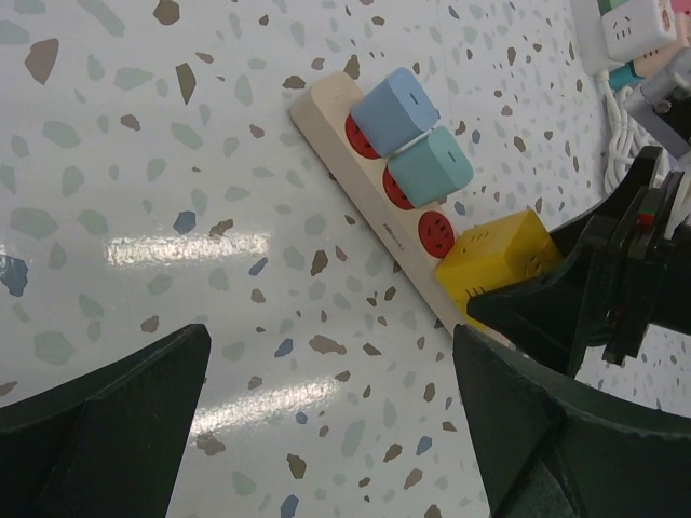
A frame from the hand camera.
Input: If the image were flipped vertically, which would be further left, the power strip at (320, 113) or the teal plug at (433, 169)?
Output: the power strip
Input: Sliding the teal plug straight sideways in the image until it meets the power strip, which direction would it travel: right or left?
Output: left
